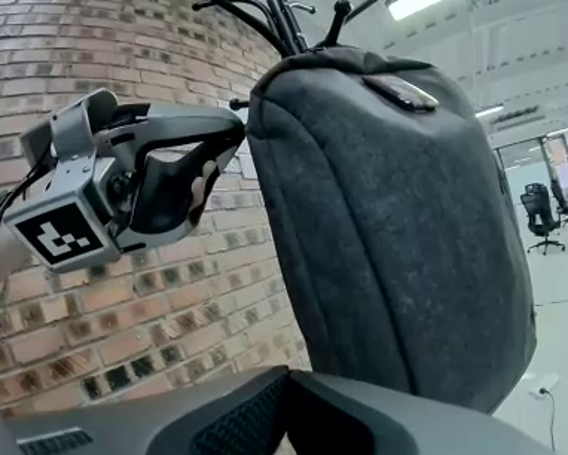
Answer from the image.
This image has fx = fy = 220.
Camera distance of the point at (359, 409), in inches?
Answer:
2.3 inches
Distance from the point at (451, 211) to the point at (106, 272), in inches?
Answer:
23.2 inches
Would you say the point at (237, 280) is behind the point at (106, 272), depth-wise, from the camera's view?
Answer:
yep
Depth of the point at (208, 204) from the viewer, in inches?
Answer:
25.3 inches
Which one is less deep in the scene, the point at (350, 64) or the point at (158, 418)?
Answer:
the point at (158, 418)
